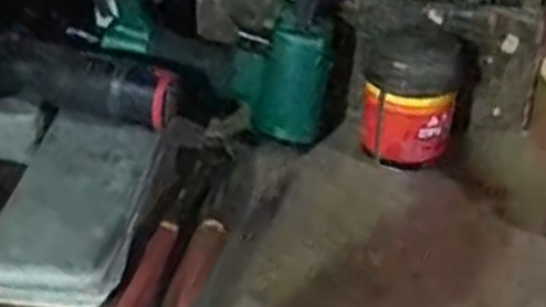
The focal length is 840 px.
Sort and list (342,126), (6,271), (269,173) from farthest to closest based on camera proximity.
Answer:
1. (342,126)
2. (269,173)
3. (6,271)

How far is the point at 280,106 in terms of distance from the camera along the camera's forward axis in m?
0.650

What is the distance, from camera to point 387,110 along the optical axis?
2.076ft

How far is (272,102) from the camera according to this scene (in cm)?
64.9

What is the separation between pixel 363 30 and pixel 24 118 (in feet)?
0.890

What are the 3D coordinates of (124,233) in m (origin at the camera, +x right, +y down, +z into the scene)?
(-0.100, 0.054, 0.561)

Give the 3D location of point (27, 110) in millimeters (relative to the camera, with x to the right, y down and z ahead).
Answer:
(-185, -32, 633)

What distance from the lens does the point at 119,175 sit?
0.598 metres

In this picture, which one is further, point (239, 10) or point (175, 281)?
point (239, 10)

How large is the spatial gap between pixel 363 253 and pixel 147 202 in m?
0.155

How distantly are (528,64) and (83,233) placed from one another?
367 millimetres

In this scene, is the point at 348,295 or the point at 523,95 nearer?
the point at 348,295

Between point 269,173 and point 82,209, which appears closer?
point 82,209

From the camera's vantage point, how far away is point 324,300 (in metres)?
0.542

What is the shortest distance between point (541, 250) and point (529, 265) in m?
0.019

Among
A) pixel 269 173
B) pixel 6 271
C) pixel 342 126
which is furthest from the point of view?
pixel 342 126

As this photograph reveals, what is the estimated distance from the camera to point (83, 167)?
0.589 metres

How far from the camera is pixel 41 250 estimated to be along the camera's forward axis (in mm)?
522

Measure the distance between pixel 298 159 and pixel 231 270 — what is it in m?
0.142

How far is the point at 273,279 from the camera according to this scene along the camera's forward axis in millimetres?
552

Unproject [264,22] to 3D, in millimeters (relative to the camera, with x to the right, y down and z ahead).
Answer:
(-7, -106, 683)

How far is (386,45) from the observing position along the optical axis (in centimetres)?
67.4

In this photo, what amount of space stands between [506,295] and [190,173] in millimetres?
245
